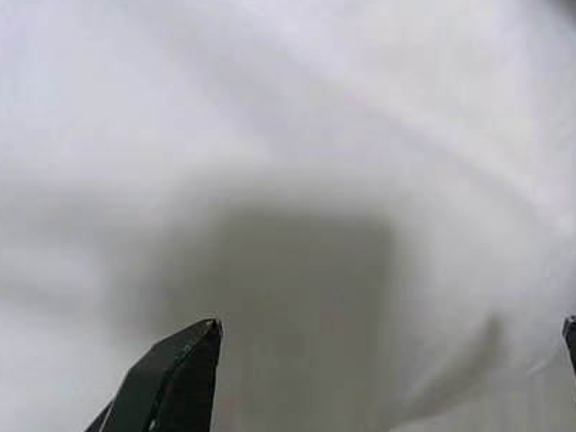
How far is pixel 454,16 located from pixel 34,223? Measure in centimeters. Digits only. -> 12.0
Camera-to-pixel 204,370 range? Measure in centimeters. Digits only. -> 9.9
How far back from pixel 2,54 is pixel 454,16 along the optical axis? Measure in centimeters. Digits only. -> 4.6
Give me the depth of pixel 164,87. Measure in centimeters. Digits only. -> 12.5
Range to pixel 34,223? Measure in centimeters. Digits only. -> 11.5
Checking: how far is pixel 12,103 from my camera right now? Measure in centimeters. Digits only. -> 11.4
If I'm looking through this camera, how far away is pixel 501,152? Measure in centimeters. Digits only. -> 15.7
Roughly how far is pixel 12,103 from pixel 501,152 in the actual scene? Measure in centimeters. Digits only. -> 11.9
